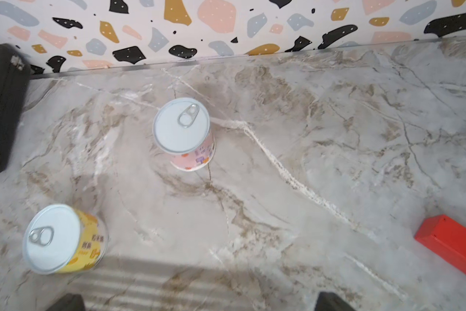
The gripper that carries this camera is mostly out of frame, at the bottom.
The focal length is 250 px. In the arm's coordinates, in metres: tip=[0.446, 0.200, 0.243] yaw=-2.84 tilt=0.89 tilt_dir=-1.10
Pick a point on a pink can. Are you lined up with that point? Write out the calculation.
Pink can: pixel (183, 133)
Spot straight below the gripper: (239, 288)
Error right in the picture: about -0.056 m
Error up in the picture: about 0.166 m
Picture right, in the arm's axes = (cos(yaw), sin(yaw)) = (cos(-2.84), sin(-2.84)) = (-0.955, -0.297)
Picture up, in the arm's axes = (-sin(yaw), cos(yaw)) = (0.297, -0.955)
Move = error right * picture right + error up * picture up = -0.056 * (-0.955, -0.297) + 0.166 * (0.297, -0.955) = (0.103, -0.142) m
Target = tip + move = (0.446, 0.200) + (0.103, -0.142) = (0.549, 0.058) m
Distance to move = sqrt(0.103^2 + (-0.142)^2) = 0.175 m
Lined up (within 0.02 m)? 0.175 >= 0.02, so no
